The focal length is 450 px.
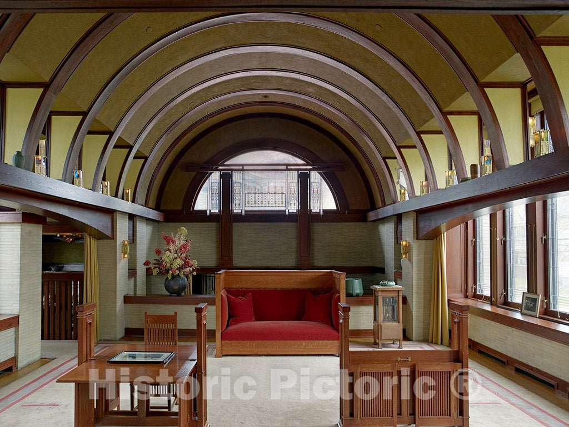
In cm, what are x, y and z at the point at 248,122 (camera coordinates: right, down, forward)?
(-104, -264, 1316)

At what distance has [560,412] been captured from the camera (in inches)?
207

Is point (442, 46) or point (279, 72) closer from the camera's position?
point (442, 46)

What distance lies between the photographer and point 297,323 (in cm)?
806

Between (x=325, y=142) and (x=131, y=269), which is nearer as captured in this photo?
(x=131, y=269)

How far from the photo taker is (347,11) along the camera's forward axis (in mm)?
2674

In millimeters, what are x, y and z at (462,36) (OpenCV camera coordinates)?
(2091, -2081, 5328)

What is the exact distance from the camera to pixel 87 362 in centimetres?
462

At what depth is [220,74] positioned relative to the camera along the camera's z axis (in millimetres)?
9266

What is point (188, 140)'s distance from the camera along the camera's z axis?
12859mm

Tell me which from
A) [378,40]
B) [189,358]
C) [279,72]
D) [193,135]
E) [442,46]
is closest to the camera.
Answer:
[189,358]

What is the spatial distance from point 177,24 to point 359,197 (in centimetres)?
794

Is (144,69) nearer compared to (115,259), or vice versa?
(144,69)

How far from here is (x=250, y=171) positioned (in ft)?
43.0

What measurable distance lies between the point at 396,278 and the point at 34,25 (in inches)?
344

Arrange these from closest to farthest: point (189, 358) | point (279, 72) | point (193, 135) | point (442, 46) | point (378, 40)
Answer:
1. point (189, 358)
2. point (442, 46)
3. point (378, 40)
4. point (279, 72)
5. point (193, 135)

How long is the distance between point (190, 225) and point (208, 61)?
18.8 ft

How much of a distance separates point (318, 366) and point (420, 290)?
326 cm

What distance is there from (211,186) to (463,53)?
8.84m

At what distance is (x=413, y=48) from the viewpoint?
641cm

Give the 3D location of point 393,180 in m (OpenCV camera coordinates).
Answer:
(2.51, -0.76, 10.47)

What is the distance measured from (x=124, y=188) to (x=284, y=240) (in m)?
4.78

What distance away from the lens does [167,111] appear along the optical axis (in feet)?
30.5
